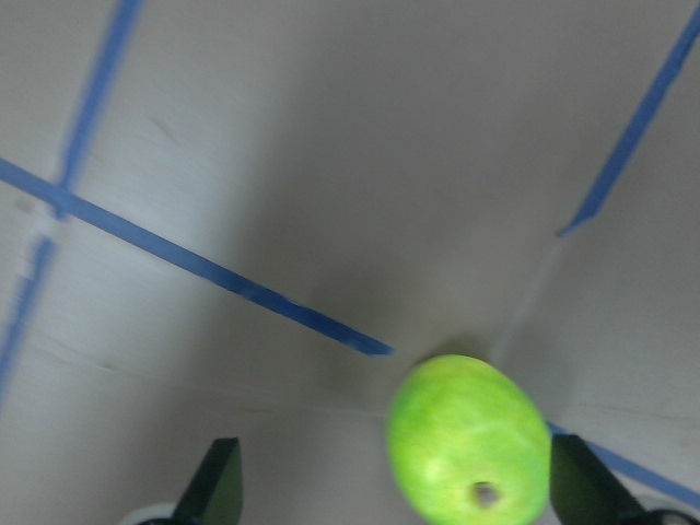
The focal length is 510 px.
Please estimate how far the lime green apple lies ahead of the gripper tips along its pointing axis. Roughly is fine.
about 6 cm
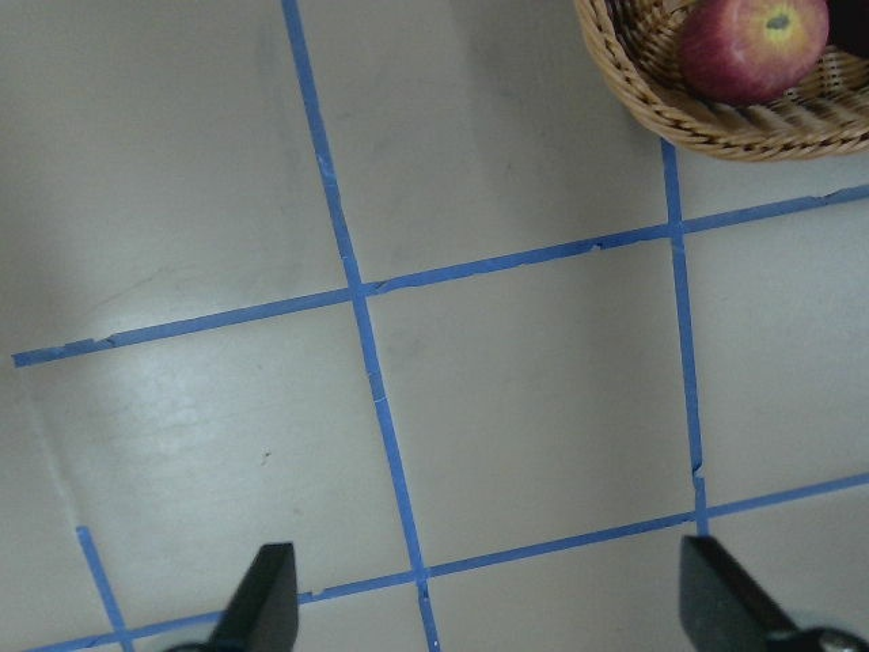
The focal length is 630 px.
Please estimate how far the dark maroon apple near (747, 50) lies ahead of the gripper tips along its pointing axis. Roughly is fine.
about 23 cm
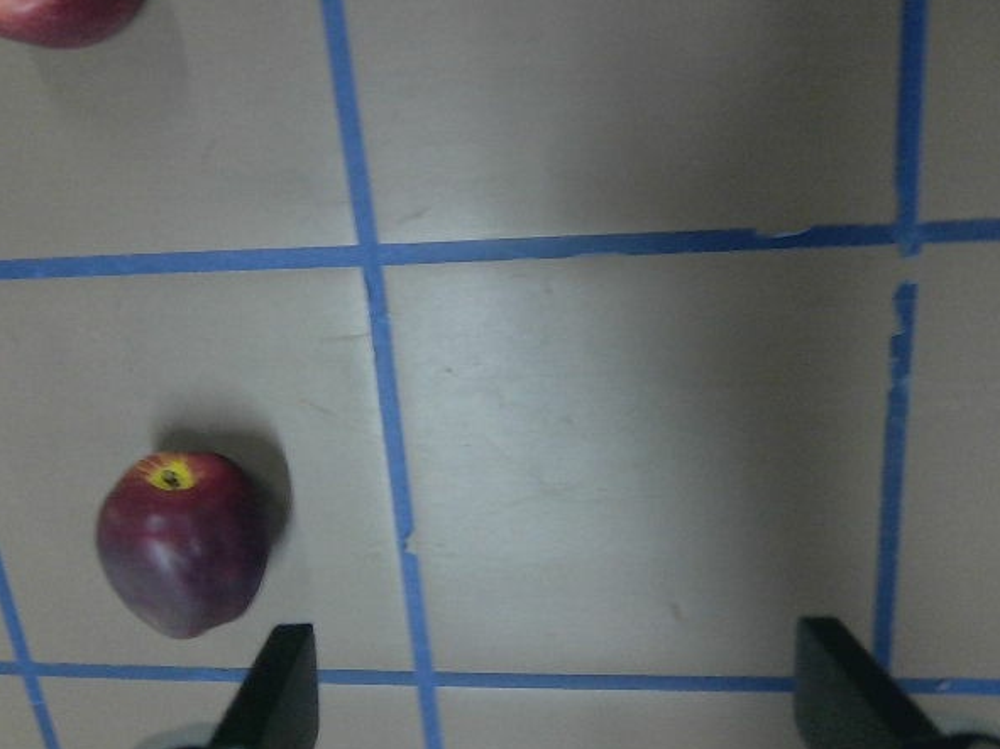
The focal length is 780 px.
Please estimate how far the dark maroon apple near (183, 530) lies ahead of the gripper tips along its pointing axis. Roughly is fine.
about 18 cm
